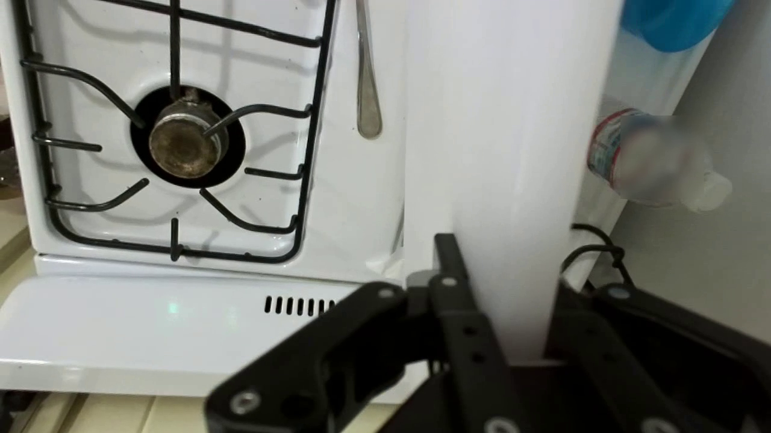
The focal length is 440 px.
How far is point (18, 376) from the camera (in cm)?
36.9
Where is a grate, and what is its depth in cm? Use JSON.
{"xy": [290, 305], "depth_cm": 46.5}
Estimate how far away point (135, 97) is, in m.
0.397
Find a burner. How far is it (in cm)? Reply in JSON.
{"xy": [194, 160], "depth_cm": 41.5}
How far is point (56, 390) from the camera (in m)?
0.382
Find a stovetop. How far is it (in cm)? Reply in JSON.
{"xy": [290, 212], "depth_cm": 46.1}
